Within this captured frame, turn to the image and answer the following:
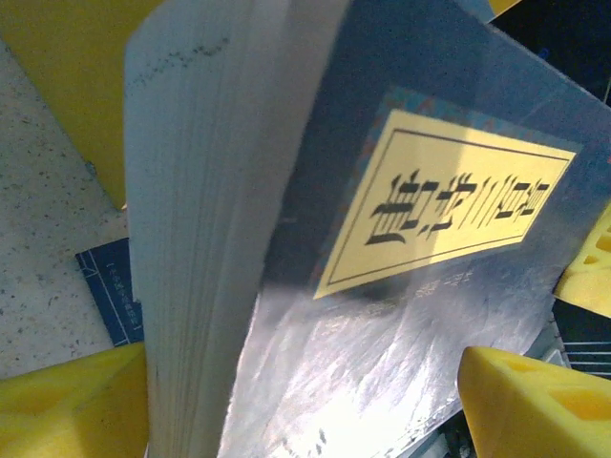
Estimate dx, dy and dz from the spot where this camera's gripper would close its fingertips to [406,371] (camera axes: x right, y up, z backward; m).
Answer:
(0.027, -0.006, -0.010)

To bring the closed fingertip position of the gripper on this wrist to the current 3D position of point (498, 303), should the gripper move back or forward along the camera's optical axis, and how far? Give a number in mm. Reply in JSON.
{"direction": "forward", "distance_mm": 33}

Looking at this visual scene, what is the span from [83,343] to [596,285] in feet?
0.944

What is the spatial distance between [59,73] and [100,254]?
11.5cm

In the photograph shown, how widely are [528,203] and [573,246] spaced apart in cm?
7.6

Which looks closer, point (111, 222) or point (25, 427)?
point (25, 427)

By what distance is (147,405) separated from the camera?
0.084m

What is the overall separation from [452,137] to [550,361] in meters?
0.754

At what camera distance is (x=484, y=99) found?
0.211 ft

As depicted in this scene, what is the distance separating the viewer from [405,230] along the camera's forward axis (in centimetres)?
7.0

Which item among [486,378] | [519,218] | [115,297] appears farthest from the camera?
[115,297]

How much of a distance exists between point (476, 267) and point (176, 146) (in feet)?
0.268

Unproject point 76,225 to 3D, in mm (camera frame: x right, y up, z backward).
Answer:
(-158, 2, -254)

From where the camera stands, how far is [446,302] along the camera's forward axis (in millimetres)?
98

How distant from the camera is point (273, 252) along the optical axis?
0.052 m

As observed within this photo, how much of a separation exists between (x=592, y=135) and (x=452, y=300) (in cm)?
6.3

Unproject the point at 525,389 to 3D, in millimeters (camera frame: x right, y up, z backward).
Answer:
(40, -29, -66)

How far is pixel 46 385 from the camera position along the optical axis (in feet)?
0.226

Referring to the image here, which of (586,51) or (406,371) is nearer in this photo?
(406,371)

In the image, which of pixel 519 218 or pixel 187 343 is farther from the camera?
pixel 519 218

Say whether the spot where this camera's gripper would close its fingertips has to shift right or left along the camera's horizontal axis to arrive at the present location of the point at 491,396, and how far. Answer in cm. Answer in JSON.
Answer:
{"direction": "right", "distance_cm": 3.8}

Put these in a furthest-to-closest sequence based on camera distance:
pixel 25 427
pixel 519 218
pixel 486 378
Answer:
pixel 519 218, pixel 486 378, pixel 25 427

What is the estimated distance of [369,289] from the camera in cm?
7.2

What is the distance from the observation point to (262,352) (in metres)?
0.060

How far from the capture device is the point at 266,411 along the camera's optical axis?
69mm

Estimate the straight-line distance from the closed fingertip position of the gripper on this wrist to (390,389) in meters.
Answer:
0.027

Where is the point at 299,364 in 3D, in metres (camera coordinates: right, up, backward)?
(-0.001, -0.025, -0.069)
